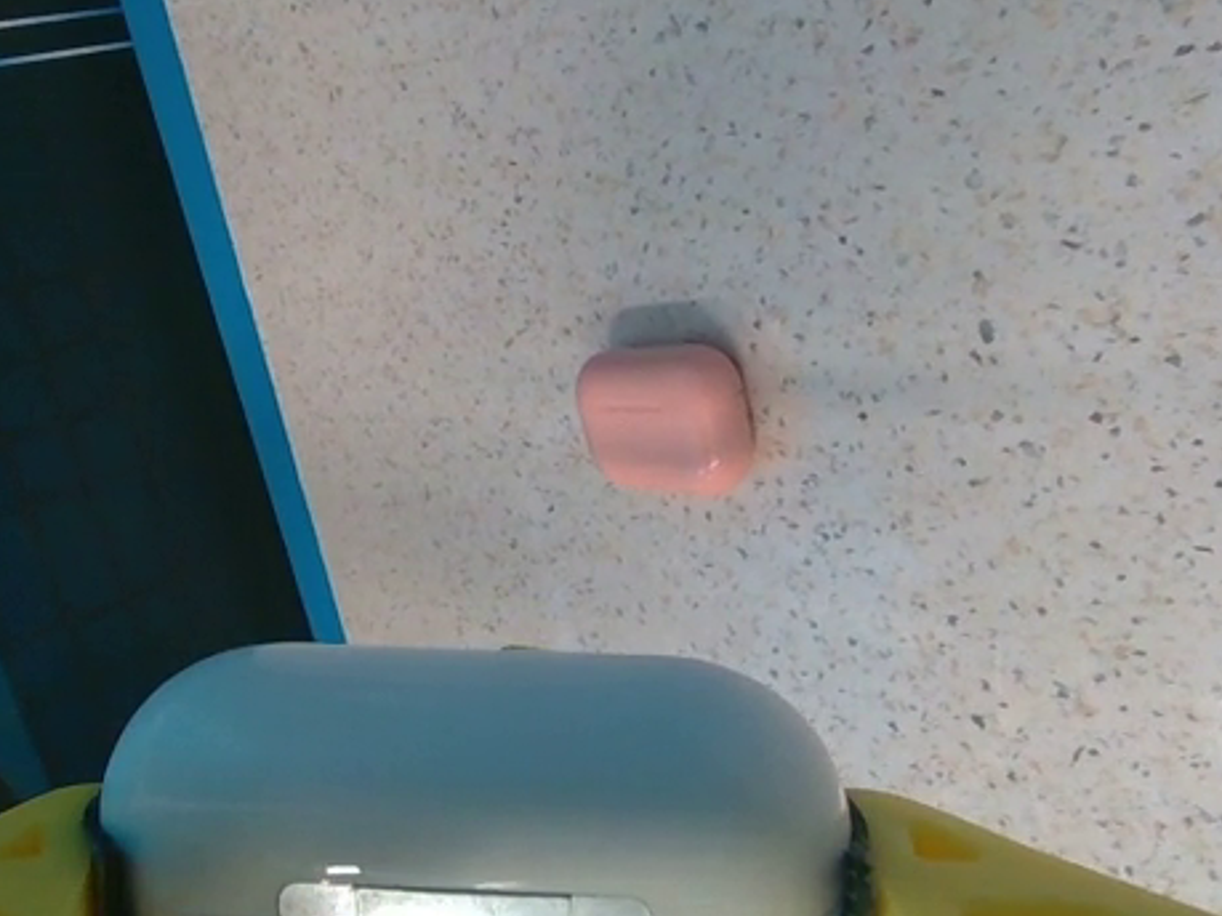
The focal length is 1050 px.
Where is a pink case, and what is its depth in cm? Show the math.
Pixel: (664, 411)
Edges: (665, 347), (665, 491)
Apparent size = 491 - 347 = 144 px
True size: about 4.3 cm
Depth = focal length * true size / apparent size = 1050 * 4.3 / 144 = 31.4 cm
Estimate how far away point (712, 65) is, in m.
0.269
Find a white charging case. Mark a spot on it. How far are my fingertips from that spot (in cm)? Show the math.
Where the fingertips would meet: pixel (485, 855), depth: about 9.3 cm
White charging case: pixel (421, 872), depth: about 7.3 cm
Forward = object depth - fingertip depth = 7.3 - 9.3 = -2.0 cm
Right of the fingertips: about -0.5 cm
Down from the fingertips: about -0.6 cm
Distance = sqrt(forward^2 + right^2 + down^2) = sqrt((-2.0)^2 + (-0.5)^2 + (-0.6)^2) = 2.1 cm
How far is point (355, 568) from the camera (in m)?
0.552
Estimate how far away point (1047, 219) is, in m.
0.215
